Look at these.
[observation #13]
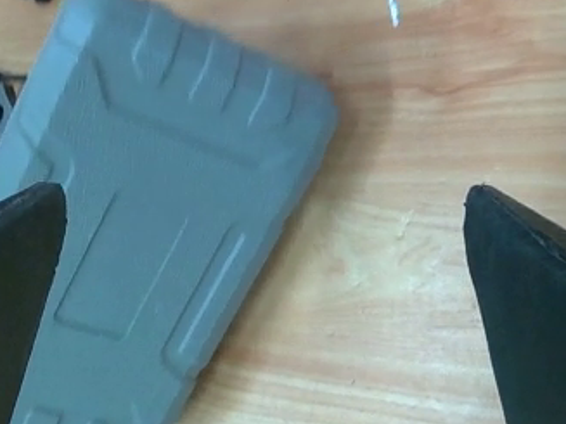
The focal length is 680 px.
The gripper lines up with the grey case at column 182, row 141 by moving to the left.
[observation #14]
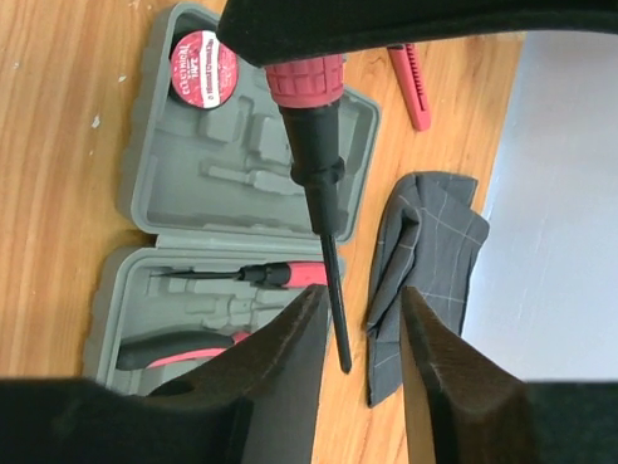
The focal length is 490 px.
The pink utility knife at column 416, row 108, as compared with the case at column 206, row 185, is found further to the right in the image.
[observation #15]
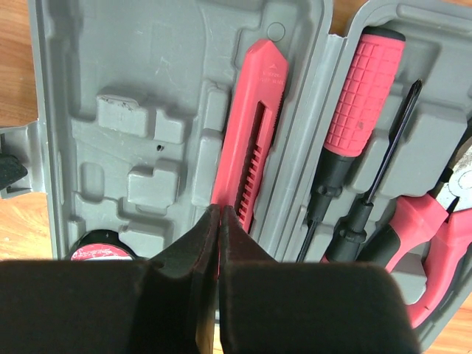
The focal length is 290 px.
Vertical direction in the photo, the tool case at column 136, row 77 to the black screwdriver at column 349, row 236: down.
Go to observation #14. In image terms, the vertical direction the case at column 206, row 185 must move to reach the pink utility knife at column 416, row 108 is up.
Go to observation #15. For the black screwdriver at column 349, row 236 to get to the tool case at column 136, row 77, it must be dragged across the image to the left.
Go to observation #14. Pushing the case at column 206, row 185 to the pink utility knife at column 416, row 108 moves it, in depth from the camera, farther
